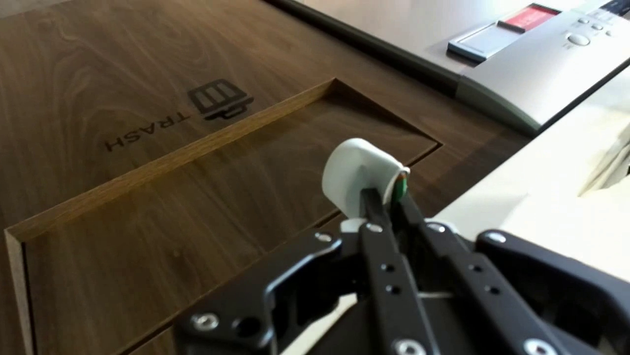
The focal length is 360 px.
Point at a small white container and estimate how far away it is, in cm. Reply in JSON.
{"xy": [350, 170], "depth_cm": 17.0}
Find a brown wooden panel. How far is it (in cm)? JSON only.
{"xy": [172, 222], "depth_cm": 29.4}
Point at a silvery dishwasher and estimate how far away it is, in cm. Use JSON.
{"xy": [522, 78], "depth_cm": 35.7}
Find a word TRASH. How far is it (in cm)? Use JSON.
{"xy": [147, 130], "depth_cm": 36.4}
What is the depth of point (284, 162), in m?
0.335
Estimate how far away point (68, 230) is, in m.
0.297
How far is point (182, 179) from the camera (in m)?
0.331
